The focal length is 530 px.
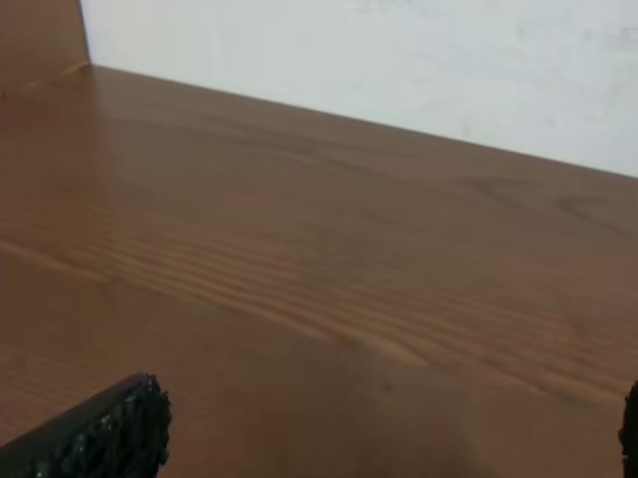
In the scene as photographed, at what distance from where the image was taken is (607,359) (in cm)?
32.3

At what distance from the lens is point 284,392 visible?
0.988ft

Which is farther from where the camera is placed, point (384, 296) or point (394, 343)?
point (384, 296)

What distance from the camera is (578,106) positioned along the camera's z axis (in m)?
0.53

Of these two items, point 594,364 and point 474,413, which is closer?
point 474,413

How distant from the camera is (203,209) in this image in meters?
0.45

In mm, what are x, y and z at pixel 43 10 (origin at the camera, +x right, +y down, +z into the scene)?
(-304, -256, 630)

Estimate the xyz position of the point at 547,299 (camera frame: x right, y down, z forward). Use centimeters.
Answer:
(16.7, 4.5, 37.0)

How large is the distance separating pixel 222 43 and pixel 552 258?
17.59 inches

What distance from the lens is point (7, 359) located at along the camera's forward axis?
1.043ft

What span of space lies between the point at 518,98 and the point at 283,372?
0.40m

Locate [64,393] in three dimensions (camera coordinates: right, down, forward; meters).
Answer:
(-0.129, 0.080, 0.299)

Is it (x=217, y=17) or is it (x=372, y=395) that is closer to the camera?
(x=372, y=395)

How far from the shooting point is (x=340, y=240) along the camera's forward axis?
42.3cm

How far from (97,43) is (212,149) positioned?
0.27 m

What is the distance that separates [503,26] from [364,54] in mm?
153

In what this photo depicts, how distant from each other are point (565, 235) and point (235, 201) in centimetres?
28.7

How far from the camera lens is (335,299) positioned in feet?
1.20

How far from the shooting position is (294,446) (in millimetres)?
274

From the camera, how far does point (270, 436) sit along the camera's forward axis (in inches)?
10.99

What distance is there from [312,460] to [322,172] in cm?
30.2

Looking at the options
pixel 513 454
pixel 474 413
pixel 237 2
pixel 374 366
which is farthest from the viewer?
pixel 237 2

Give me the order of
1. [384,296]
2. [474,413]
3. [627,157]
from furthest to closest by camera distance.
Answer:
1. [627,157]
2. [384,296]
3. [474,413]
